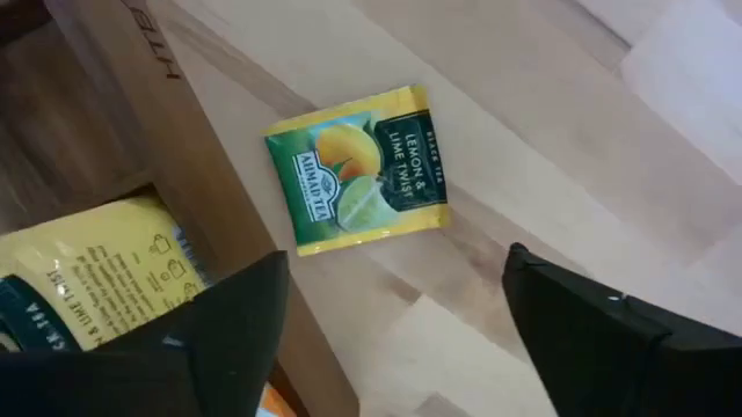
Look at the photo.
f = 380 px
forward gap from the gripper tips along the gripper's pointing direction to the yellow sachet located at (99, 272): 7 mm
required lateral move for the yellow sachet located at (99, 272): left
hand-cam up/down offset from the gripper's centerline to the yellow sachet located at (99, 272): 5 mm down
